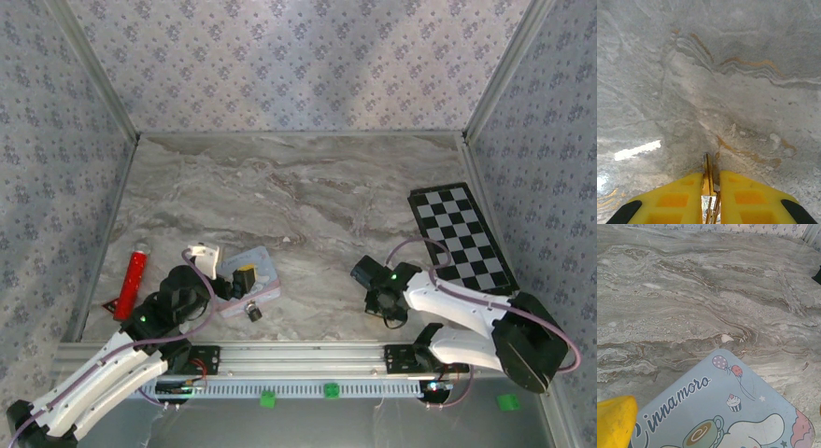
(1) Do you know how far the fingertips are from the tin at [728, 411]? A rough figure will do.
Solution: 8 cm.
